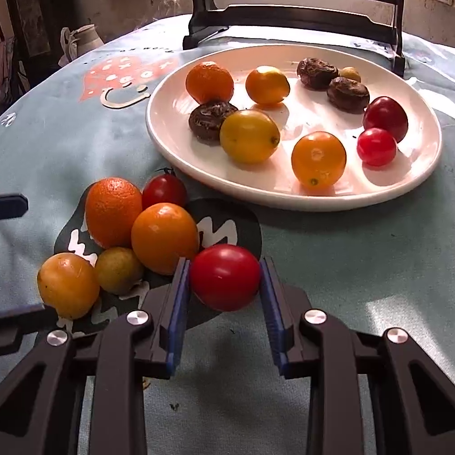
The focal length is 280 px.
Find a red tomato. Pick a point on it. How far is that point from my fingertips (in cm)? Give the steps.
Where the fingertips would meet: pixel (229, 271), depth ≈ 12.9 cm
Red tomato: pixel (225, 276), depth ≈ 10.7 cm
Forward = object depth − fingertip depth = 10.7 − 12.9 = -2.2 cm
Right of the fingertips ≈ -0.2 cm
Down from the fingertips ≈ -0.4 cm
Distance = √(forward² + right² + down²) = √((-2.2)² + (-0.2)² + (-0.4)²) = 2.2 cm
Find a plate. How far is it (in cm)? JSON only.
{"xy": [426, 154], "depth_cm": 16.2}
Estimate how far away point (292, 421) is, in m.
0.09
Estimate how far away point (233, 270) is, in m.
0.11
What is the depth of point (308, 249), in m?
0.15
